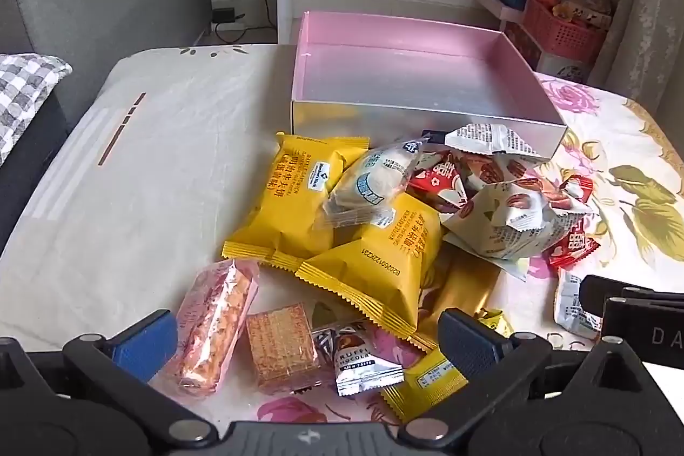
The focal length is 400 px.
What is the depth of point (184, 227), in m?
0.288
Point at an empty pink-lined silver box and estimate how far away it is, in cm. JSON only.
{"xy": [419, 68], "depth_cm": 43.0}
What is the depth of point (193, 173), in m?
0.322
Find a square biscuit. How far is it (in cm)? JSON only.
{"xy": [281, 346], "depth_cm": 21.5}
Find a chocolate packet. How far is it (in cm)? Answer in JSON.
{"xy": [360, 360], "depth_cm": 20.2}
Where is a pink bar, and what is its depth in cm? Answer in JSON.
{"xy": [214, 327], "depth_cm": 20.7}
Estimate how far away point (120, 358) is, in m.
0.095
